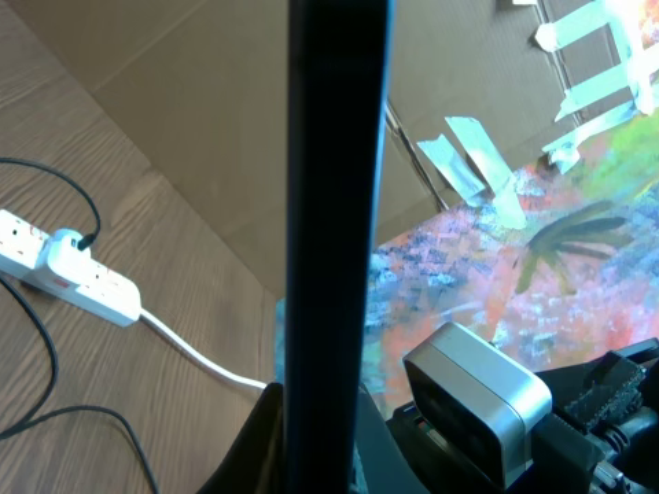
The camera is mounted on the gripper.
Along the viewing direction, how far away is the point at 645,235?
1109 mm.
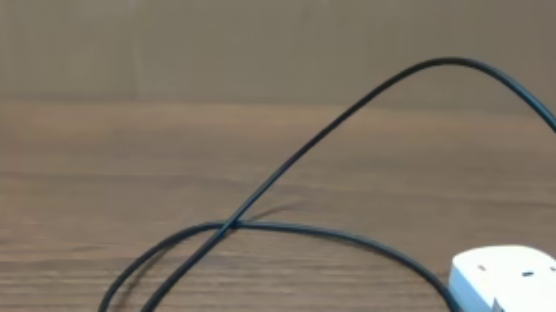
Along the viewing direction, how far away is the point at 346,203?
475 mm.
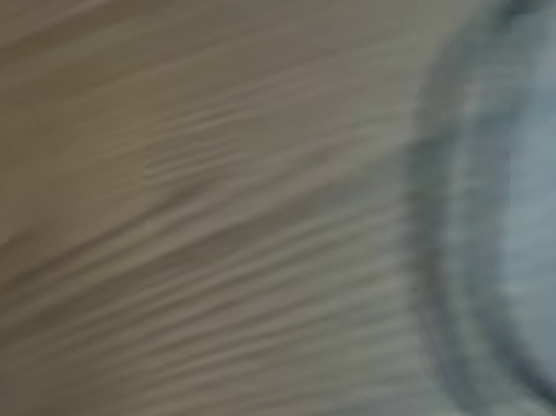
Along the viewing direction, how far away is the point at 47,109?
457 mm.
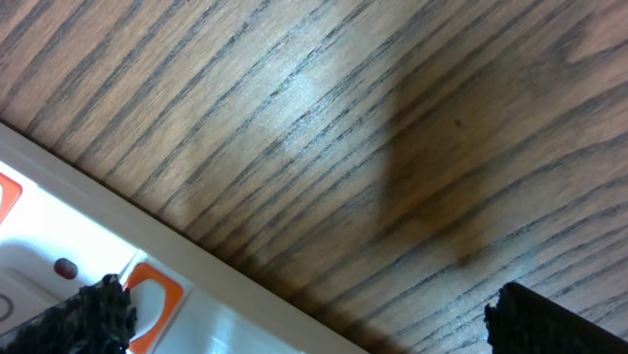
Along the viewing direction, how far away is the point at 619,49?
93 mm.
